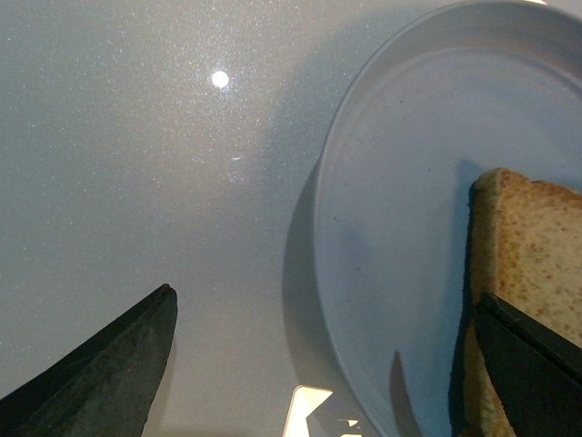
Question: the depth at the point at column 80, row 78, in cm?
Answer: Roughly 14.1 centimeters.

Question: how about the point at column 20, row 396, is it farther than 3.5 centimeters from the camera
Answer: Yep.

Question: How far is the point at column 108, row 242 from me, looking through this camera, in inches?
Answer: Roughly 5.3 inches.

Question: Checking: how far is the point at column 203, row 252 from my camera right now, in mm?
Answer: Roughly 139 millimeters.

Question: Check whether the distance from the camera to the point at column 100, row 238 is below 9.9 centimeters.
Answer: Nope.

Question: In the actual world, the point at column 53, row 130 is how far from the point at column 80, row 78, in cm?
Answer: Roughly 2.3 centimeters.

